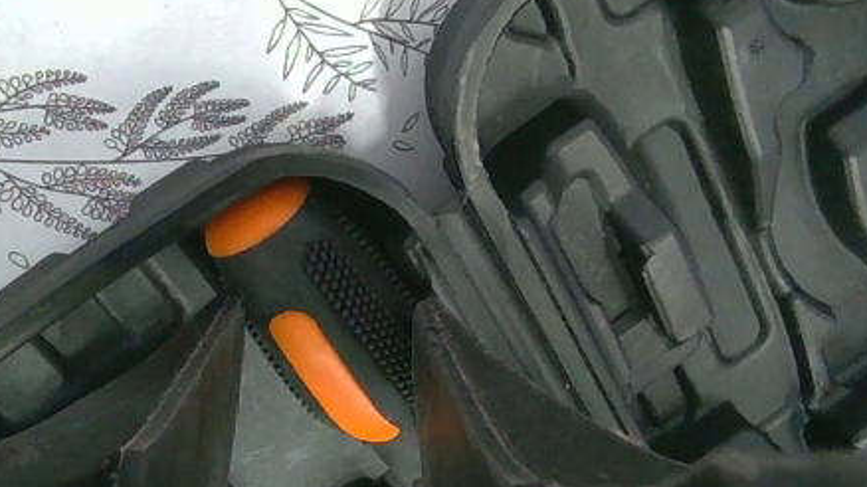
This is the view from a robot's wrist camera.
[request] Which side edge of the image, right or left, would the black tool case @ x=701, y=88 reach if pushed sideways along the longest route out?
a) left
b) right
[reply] a) left
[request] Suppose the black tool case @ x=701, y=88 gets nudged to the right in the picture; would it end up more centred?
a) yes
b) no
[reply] b) no
